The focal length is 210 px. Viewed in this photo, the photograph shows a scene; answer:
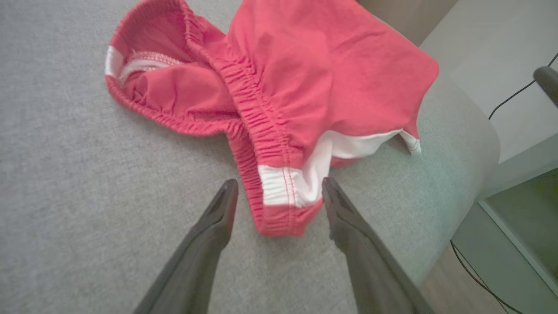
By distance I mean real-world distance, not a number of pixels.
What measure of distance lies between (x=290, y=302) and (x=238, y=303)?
32mm

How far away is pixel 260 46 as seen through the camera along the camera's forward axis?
0.123m

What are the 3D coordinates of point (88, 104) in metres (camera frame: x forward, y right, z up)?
(0.131, -0.121, 0.040)

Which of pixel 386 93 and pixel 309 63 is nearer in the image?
pixel 309 63

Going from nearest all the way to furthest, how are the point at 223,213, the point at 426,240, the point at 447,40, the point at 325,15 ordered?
the point at 223,213, the point at 325,15, the point at 426,240, the point at 447,40

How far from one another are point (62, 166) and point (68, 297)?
0.066 metres

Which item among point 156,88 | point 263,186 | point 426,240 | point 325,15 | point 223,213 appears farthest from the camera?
point 426,240

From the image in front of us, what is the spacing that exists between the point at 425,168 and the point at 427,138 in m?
0.053

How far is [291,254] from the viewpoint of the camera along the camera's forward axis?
0.138m

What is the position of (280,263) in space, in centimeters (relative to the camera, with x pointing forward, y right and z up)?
(13.3, 0.1, -6.1)

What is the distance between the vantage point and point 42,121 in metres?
0.116

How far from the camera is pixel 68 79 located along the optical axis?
0.135m

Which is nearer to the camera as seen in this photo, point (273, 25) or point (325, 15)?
point (273, 25)

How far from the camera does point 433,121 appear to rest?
12.01 inches

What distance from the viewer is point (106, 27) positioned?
17.1 centimetres

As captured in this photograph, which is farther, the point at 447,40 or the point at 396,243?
the point at 447,40

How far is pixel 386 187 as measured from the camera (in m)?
0.200

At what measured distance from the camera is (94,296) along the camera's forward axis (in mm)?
93

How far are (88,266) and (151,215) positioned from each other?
0.035m

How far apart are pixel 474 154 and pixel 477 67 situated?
614 millimetres

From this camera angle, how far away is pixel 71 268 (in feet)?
0.306

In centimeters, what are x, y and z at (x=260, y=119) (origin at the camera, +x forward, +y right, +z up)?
(11.7, -1.0, 2.6)

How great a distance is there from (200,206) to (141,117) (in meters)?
0.073
